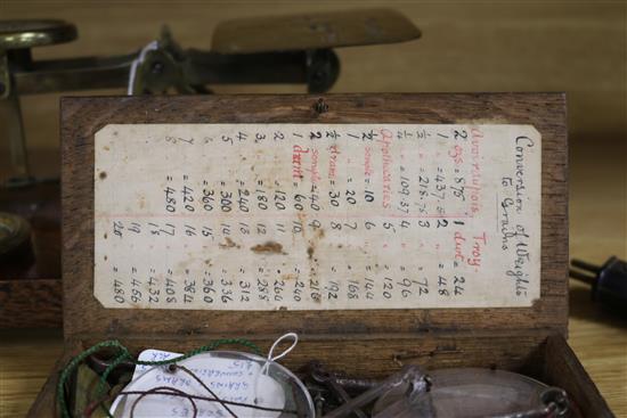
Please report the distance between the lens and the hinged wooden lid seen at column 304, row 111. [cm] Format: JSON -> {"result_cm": 45.0}
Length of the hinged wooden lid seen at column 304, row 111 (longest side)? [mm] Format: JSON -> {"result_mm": 166}
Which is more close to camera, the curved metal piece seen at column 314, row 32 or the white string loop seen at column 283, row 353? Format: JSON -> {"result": "white string loop"}
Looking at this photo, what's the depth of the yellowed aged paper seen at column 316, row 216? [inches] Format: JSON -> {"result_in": 17.8}
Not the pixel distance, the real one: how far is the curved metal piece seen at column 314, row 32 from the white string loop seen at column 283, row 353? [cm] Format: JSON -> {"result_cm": 14.9}
